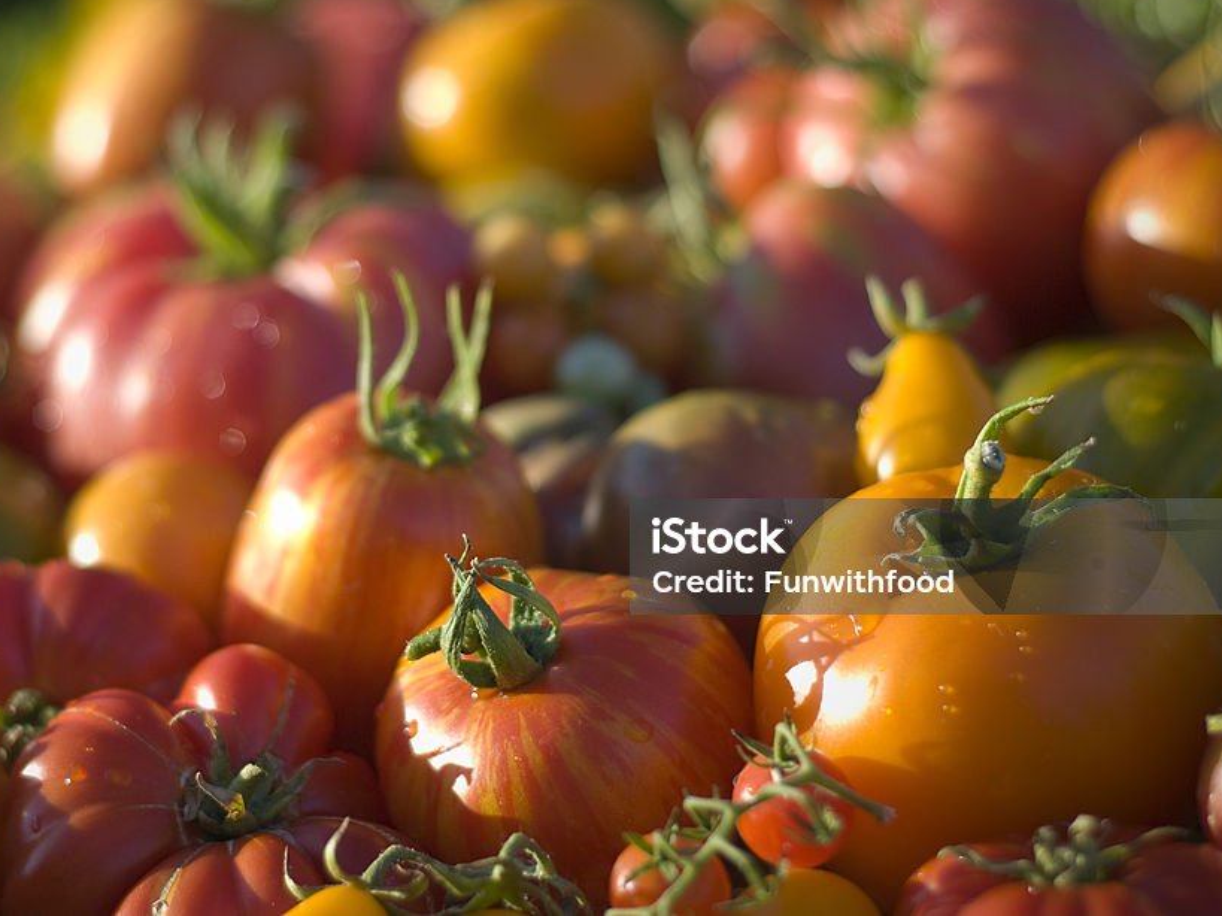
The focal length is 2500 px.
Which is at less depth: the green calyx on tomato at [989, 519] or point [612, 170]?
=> the green calyx on tomato at [989, 519]
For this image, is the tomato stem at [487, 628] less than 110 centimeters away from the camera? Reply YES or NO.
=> YES
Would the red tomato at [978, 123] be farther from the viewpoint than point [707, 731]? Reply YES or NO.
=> YES
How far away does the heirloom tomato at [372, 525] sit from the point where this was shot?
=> ~49.1 centimeters
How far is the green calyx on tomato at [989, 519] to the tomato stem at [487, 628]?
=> ~9.2 centimeters
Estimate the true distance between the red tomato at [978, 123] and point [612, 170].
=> ~16.0 centimeters
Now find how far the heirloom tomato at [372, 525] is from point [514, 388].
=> ~13.1 centimeters
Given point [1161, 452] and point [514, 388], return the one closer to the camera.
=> point [1161, 452]
